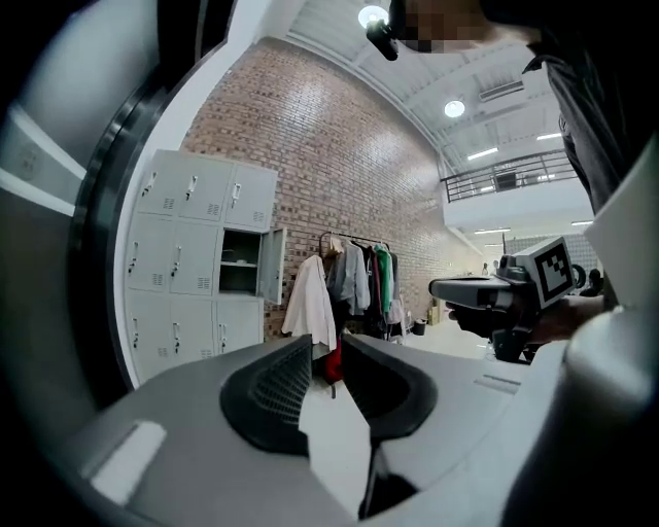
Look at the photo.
Question: What's the range from the camera to the point at <459, 209>? (in feet)
Answer: approximately 12.4 ft

Question: What's the range from the camera to the point at <315, 230>? (in feet)
Answer: approximately 5.5 ft

Question: What's the range from the camera to the point at <355, 127>? (in feet)
Answer: approximately 7.0 ft

Question: What's the range from the camera to the point at <458, 240>? (in feet)
Answer: approximately 16.5 ft

